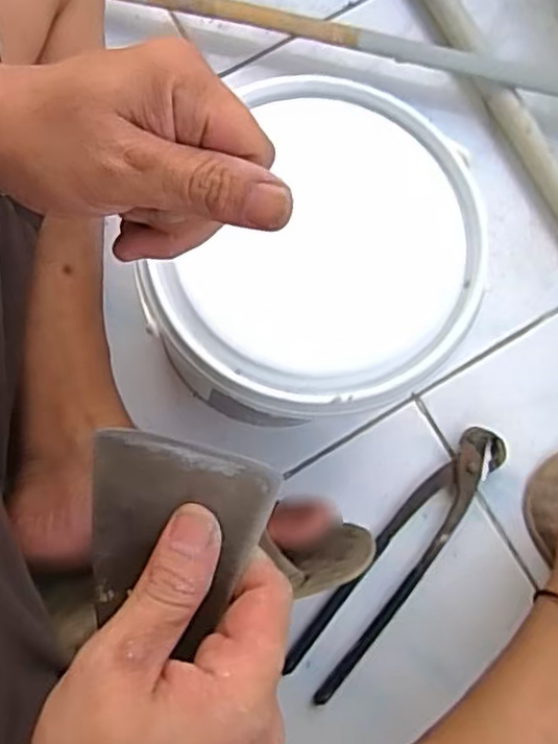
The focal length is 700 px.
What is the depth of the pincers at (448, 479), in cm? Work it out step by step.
Opposite edges: (506, 446), (312, 698)
Actual size ≈ 22.5 cm
Size in pixels = √((506 - 312)² + (698 - 446)²) = 318 px
Distance = focal length × actual size / size in pixels = 700 × 22.5 / 318 = 49.5 cm
